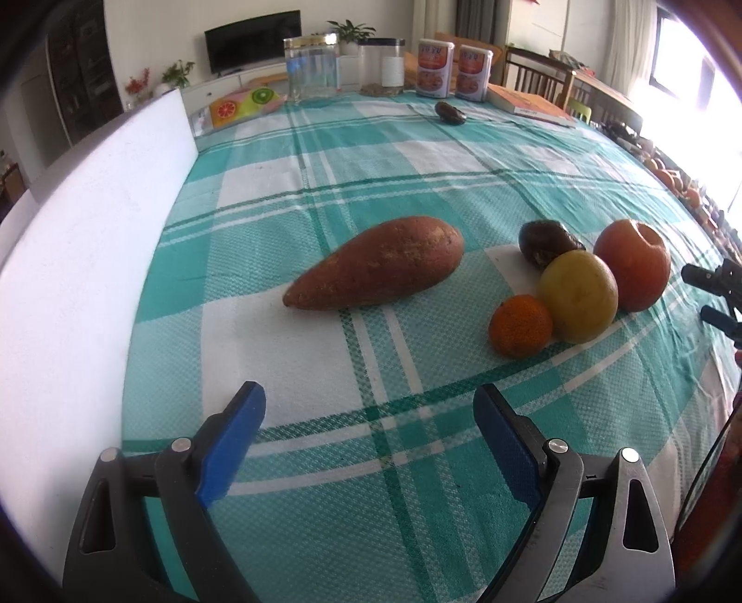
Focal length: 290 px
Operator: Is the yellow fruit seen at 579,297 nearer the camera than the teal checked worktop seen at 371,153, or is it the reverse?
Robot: the yellow fruit
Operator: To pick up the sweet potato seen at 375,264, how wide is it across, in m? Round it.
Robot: ~0.04 meters
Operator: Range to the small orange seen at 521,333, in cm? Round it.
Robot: ~11 centimeters
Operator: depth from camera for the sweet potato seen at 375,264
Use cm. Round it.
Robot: ~13 centimeters
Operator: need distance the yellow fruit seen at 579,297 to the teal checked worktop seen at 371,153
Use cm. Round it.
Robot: ~23 centimeters
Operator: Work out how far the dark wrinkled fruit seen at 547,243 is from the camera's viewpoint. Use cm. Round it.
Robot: ~14 centimeters
